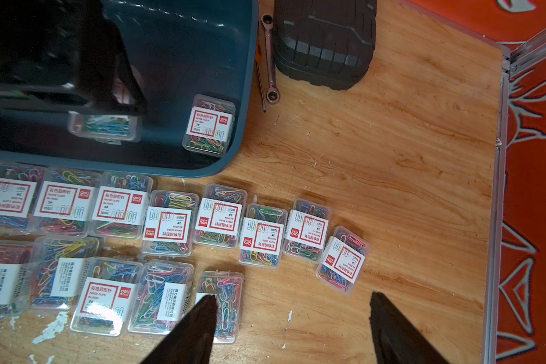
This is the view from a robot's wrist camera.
Q1. Compute the x-y correction (tool frame, no approach) needed to point the gripper at the storage box seen at [194, 49].
Options: 15 cm left; 11 cm down | 15 cm left; 11 cm up | 15 cm right; 11 cm down | 15 cm right; 11 cm up
A1. 15 cm left; 11 cm up

Q2. Which way must you shift to be aligned with the wrench seen at [269, 55]: left or right?
Options: left | right
A2. left

Q3. Operator question: is the rows seen at [169, 223] on the right of the gripper?
Options: No | Yes
A3. No

Q4. In the eye-in-hand camera, how far vertically is the wrench seen at [269, 55] from the gripper's approach line?
Options: 11 cm up | 11 cm down
A4. 11 cm up

